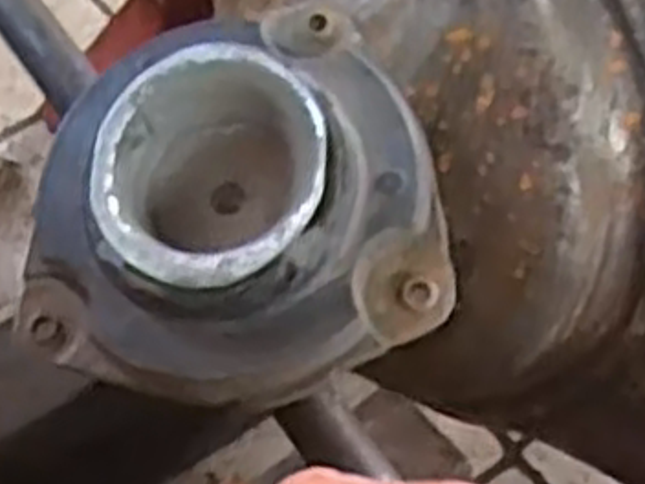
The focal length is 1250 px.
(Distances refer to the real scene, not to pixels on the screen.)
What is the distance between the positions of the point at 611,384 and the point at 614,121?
10.2cm

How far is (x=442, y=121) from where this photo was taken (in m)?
0.44

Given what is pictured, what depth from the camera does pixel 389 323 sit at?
0.39 meters

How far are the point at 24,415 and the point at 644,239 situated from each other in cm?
31.0

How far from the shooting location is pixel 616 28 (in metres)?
0.42

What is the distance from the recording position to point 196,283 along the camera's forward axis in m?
0.37

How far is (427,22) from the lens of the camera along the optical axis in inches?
16.66

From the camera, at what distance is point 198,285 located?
369mm

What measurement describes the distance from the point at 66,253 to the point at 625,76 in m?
0.19

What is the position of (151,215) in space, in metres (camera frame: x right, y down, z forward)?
(-0.056, -0.009, 0.407)

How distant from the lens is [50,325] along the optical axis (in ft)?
1.33

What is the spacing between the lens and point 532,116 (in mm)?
415

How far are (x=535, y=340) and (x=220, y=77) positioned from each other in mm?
151

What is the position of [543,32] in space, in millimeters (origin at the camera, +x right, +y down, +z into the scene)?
(70, -67, 410)

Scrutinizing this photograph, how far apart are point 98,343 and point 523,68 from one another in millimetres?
164

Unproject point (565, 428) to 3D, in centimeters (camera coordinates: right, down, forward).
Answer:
(9.6, 7.4, 49.5)

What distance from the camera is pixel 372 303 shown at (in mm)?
392
